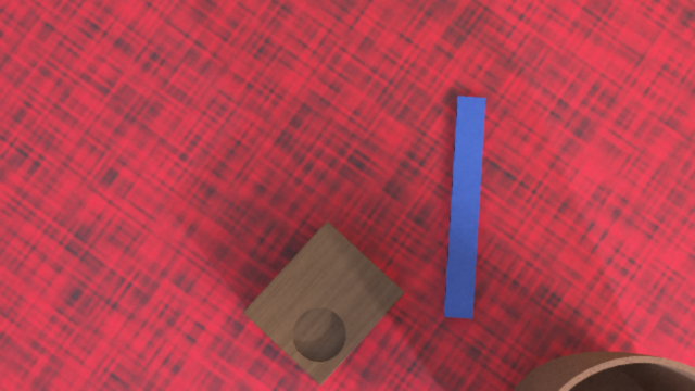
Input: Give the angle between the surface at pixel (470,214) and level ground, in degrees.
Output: 0
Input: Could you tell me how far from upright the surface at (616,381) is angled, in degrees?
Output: 90
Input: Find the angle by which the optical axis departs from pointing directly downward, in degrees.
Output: 5
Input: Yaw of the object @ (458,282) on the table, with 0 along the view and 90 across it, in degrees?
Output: 6
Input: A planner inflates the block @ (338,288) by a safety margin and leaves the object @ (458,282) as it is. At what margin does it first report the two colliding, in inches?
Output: 1.2
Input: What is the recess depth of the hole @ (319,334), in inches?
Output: 0.3
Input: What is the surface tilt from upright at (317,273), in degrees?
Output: 90
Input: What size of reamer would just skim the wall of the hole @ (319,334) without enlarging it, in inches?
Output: 1.4
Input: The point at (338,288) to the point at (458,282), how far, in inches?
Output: 3.6
